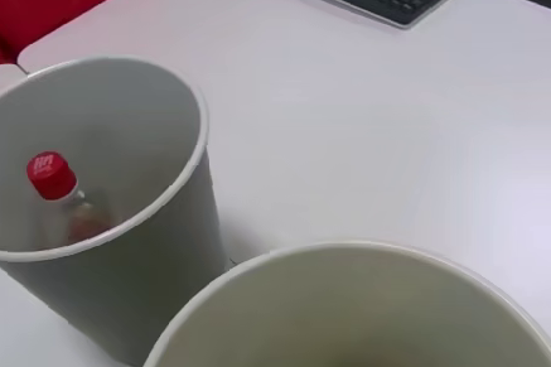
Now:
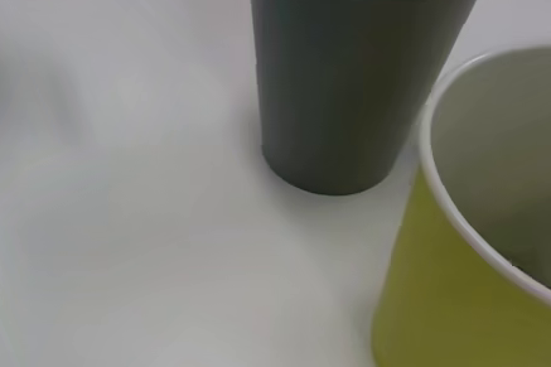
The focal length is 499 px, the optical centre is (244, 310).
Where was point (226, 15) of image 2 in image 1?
hidden
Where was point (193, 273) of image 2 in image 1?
out of view
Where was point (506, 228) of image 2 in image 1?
out of view
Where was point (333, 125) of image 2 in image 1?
[128, 328]
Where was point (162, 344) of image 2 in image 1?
out of view
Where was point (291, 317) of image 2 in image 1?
out of view
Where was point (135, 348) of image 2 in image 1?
out of view
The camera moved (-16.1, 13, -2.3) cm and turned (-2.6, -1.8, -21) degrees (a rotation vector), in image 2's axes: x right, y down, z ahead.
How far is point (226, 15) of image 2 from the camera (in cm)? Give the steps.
Match in image 1: hidden, so can't triangulate
Depth ≈ 69.3 cm
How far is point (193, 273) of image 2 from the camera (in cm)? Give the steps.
Match in image 1: out of view, so can't triangulate
Depth ≈ 47.8 cm
